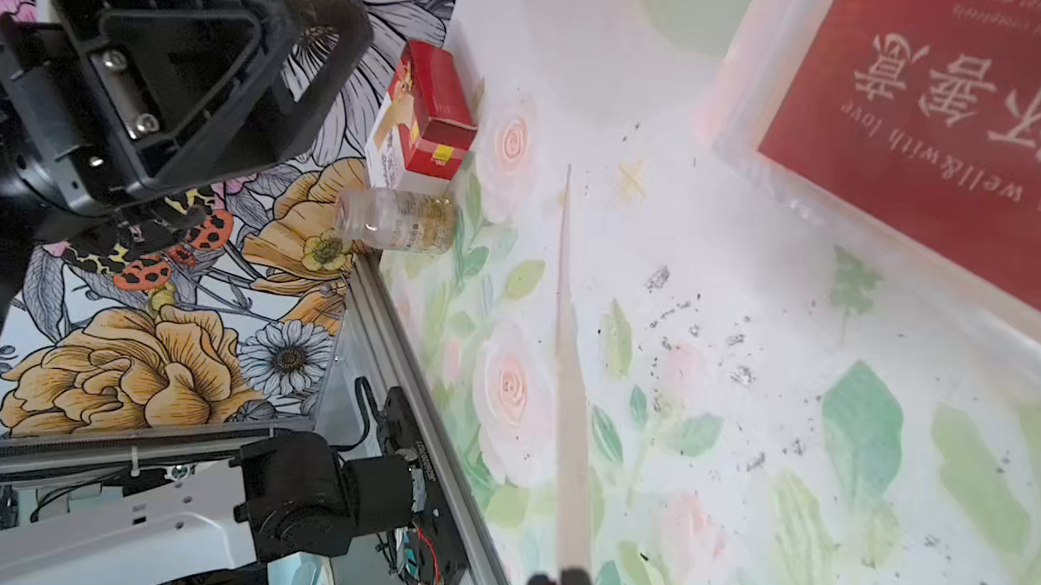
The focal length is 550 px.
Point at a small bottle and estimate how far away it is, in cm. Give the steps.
Location: (380, 217)
Endpoints: (335, 213), (455, 226)
Size in pixels = sqrt((455 - 335)^2 + (226 - 213)^2) = 121 px
True size: about 10.0 cm
Depth = focal length * true size / size in pixels = 550 * 10.0 / 121 = 45.5 cm
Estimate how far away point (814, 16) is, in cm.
22.4
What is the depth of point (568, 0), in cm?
38.5
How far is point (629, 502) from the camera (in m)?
0.314
